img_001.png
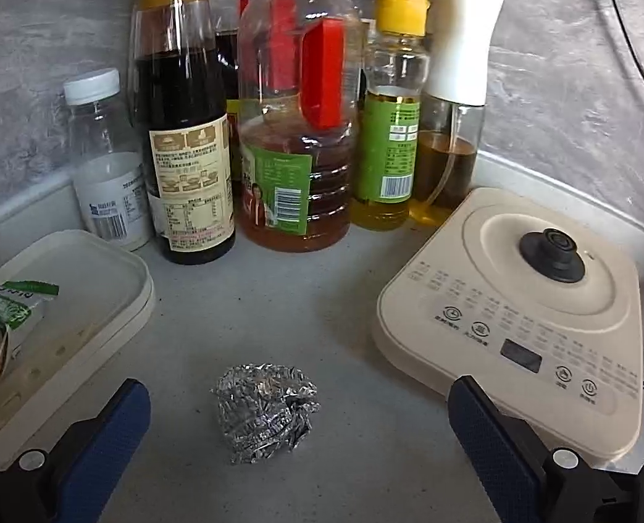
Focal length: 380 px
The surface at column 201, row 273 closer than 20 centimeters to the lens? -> no
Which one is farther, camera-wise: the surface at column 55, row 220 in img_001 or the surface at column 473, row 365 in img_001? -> the surface at column 55, row 220 in img_001
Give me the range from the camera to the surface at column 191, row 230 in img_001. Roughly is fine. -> 24 centimeters
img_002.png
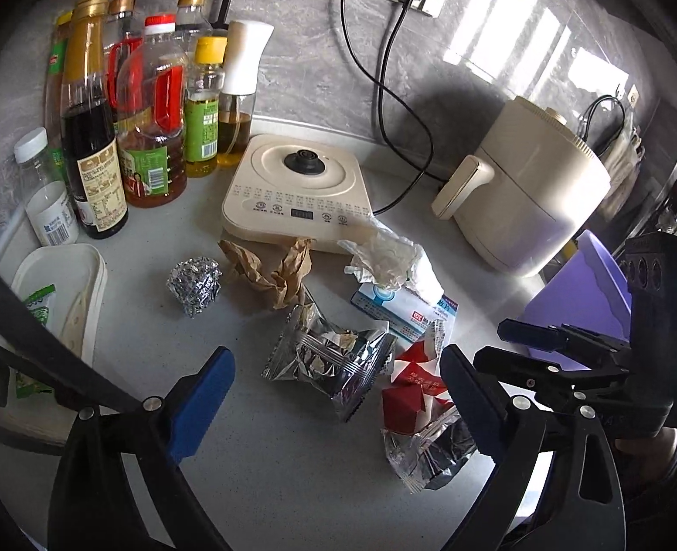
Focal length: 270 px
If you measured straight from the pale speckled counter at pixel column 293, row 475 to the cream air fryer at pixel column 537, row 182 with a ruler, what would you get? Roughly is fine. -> 42 centimeters
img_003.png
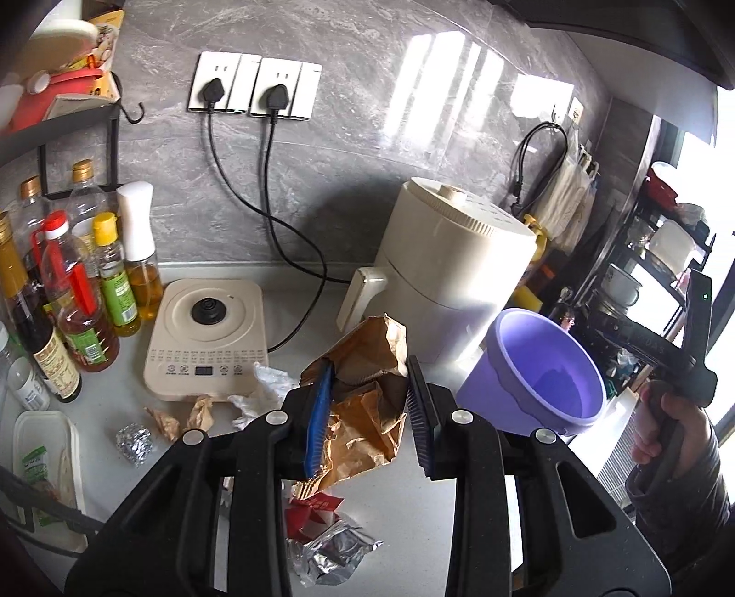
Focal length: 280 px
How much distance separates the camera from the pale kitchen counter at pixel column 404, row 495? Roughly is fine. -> 27 centimeters
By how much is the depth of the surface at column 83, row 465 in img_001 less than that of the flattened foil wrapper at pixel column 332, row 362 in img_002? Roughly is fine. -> 11 centimeters
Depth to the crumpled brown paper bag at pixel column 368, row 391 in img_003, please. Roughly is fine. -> 11 centimeters
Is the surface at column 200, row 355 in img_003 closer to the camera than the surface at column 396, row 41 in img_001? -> no
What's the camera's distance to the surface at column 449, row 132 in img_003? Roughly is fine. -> 44 centimeters
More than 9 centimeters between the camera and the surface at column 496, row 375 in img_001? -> yes
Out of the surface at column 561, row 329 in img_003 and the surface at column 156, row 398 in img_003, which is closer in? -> the surface at column 156, row 398 in img_003
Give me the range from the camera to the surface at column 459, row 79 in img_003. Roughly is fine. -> 37 centimeters
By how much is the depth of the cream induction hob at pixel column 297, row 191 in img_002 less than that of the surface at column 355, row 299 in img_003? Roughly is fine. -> 10 centimeters
